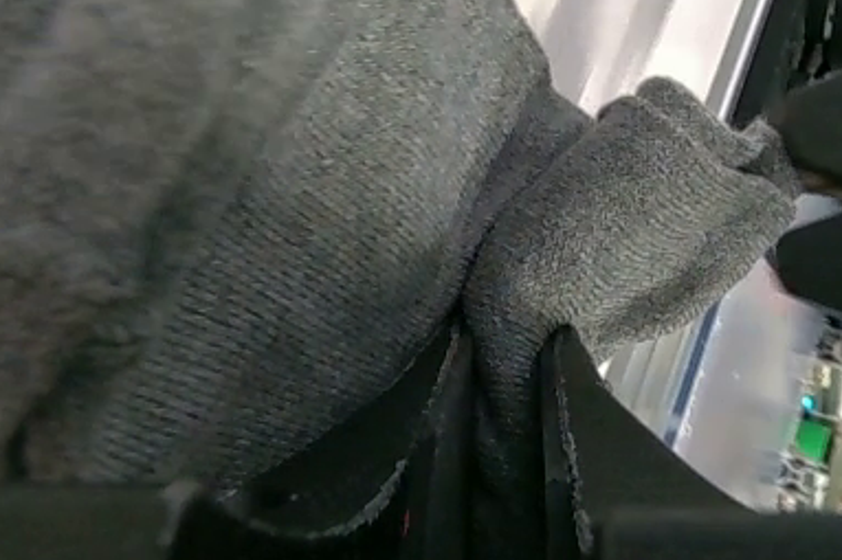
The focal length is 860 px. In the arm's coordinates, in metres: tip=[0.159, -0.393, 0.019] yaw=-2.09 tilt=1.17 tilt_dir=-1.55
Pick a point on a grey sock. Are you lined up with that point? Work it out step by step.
Grey sock: pixel (220, 119)
Where the gripper would land if it went straight down: (499, 332)
Offset right in the image ~ -0.058 m
Offset up in the image ~ 0.052 m
Image right, in the arm's axes = (cos(yaw), sin(yaw)) = (cos(-2.09), sin(-2.09)) = (-0.496, -0.868)
Image up, in the arm's axes = (-sin(yaw), cos(yaw)) = (0.868, -0.496)
Move = offset right * image right + offset up * image up = -0.058 * (-0.496, -0.868) + 0.052 * (0.868, -0.496) = (0.074, 0.025) m
Goal = tip + move = (0.159, -0.393) + (0.074, 0.025) = (0.233, -0.368) m
Length of the move = sqrt(0.074**2 + 0.025**2) = 0.078 m
Lined up (within 0.02 m)? 0.078 >= 0.02, so no
